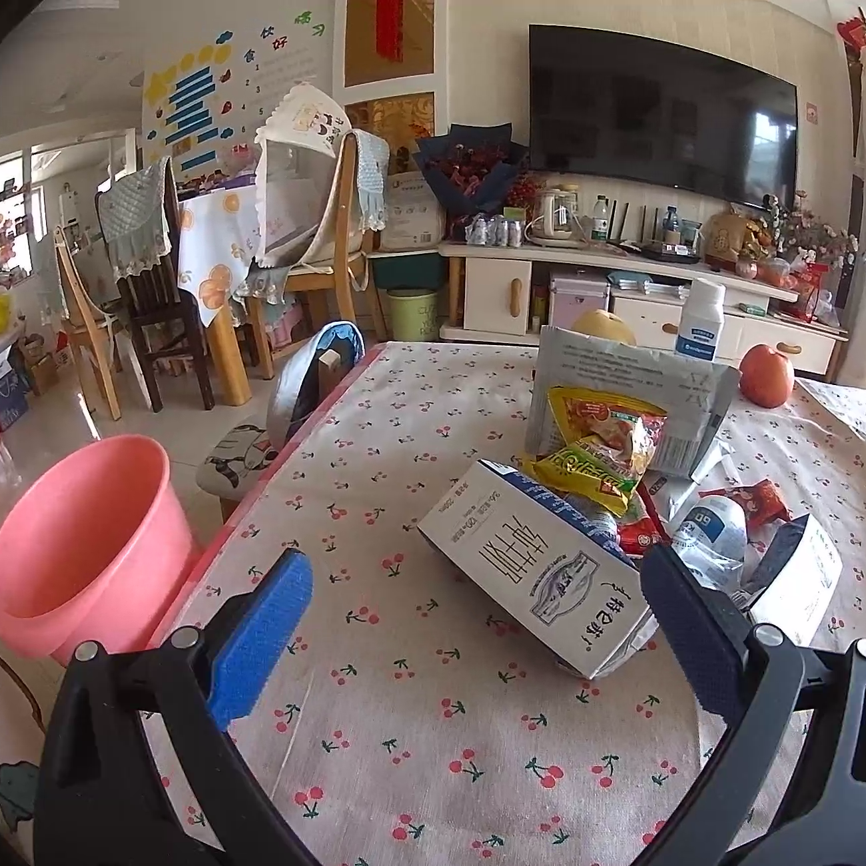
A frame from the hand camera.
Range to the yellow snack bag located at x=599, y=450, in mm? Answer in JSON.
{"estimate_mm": 242}

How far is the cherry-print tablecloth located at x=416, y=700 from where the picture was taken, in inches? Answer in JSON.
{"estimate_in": 6.6}

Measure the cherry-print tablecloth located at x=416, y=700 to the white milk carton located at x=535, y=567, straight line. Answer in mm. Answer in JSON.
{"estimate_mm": 90}

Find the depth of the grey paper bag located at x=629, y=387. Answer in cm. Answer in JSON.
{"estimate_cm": 26.3}

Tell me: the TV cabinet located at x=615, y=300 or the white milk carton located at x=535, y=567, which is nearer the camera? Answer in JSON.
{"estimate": "white milk carton"}

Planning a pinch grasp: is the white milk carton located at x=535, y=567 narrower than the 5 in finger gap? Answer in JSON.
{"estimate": true}

